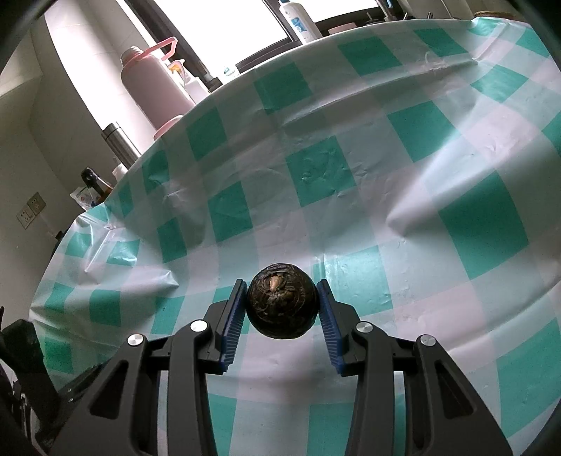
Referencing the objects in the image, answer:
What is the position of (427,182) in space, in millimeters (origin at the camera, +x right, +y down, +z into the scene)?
(114, -39, 138)

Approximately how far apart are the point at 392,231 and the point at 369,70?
0.580ft

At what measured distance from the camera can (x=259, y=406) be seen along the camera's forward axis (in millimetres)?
109

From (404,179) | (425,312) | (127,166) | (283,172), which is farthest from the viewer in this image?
(127,166)

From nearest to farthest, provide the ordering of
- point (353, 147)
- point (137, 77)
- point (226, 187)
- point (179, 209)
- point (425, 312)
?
point (425, 312)
point (353, 147)
point (226, 187)
point (179, 209)
point (137, 77)

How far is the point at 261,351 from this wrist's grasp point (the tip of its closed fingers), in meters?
0.056

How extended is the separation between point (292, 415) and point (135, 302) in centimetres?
25.8

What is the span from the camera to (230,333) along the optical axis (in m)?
0.081

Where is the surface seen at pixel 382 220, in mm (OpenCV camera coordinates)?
(83, -9, 165)

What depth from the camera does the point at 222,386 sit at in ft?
0.431

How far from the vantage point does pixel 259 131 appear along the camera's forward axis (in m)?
0.221

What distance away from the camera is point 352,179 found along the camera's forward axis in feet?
0.606

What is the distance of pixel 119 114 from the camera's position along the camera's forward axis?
0.498m

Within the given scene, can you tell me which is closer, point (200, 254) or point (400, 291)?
point (400, 291)

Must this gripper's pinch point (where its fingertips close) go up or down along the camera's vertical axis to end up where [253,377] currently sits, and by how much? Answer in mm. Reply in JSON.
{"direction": "down", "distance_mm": 68}

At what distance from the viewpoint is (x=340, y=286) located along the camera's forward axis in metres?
0.150

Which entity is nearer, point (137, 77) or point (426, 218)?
point (426, 218)

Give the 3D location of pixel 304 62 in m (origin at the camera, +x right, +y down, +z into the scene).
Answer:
(0.027, -0.196, 0.193)

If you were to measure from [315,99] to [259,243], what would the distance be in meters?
0.166

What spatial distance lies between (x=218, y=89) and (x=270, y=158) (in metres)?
0.129

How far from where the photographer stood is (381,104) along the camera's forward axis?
172 mm

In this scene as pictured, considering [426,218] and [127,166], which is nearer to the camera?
[426,218]

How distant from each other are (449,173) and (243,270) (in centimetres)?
21.0

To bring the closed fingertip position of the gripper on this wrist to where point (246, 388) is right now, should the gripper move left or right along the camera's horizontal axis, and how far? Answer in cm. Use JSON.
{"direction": "left", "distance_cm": 2.6}

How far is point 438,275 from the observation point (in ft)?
0.366

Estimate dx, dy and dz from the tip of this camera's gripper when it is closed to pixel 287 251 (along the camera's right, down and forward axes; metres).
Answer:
(0.004, -0.019, 0.072)

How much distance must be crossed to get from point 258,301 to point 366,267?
0.286 feet
